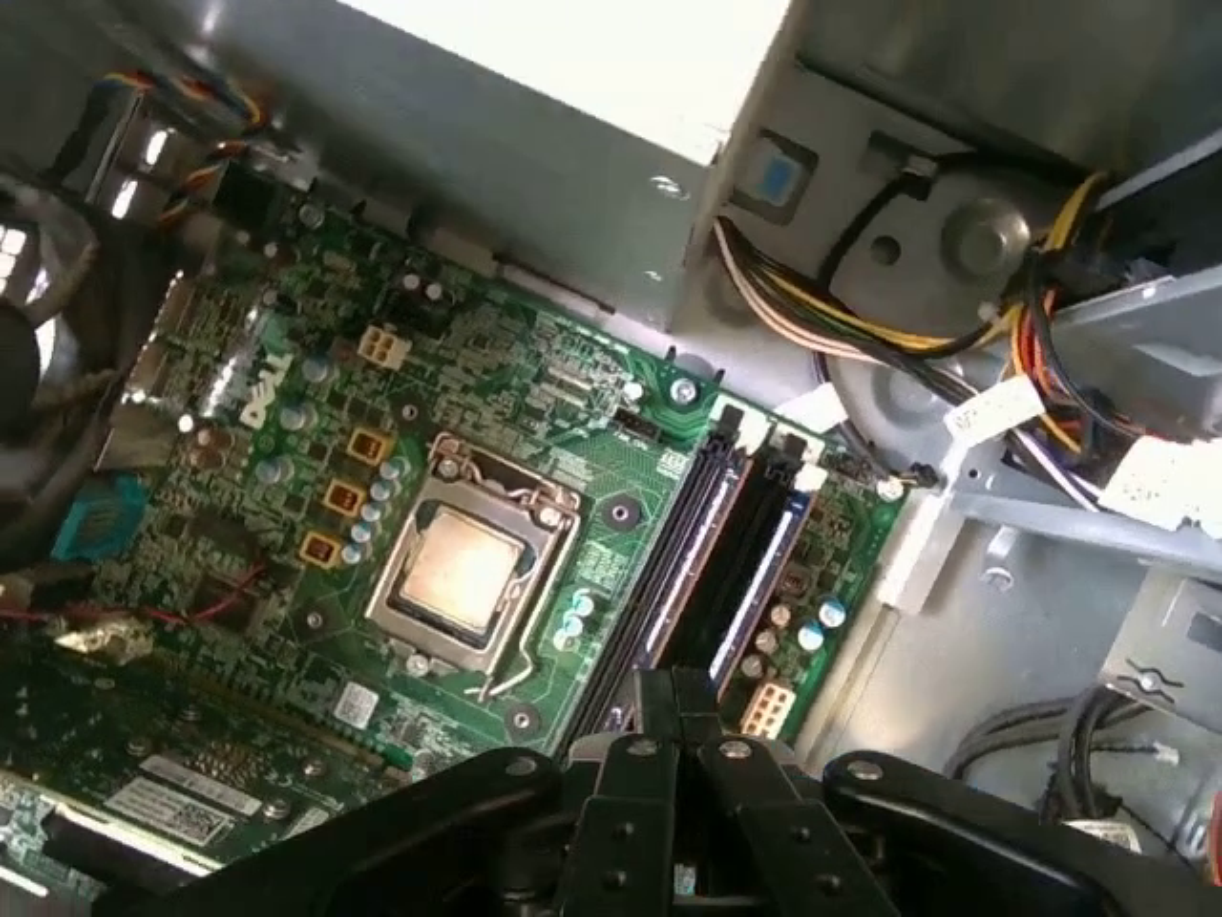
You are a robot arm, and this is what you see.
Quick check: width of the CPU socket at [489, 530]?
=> Roughly 5.1 cm.
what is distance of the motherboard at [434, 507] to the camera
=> Roughly 23.9 cm.
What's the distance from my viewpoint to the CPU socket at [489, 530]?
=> Roughly 23.9 cm.
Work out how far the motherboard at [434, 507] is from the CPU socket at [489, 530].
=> Roughly 1.9 cm.
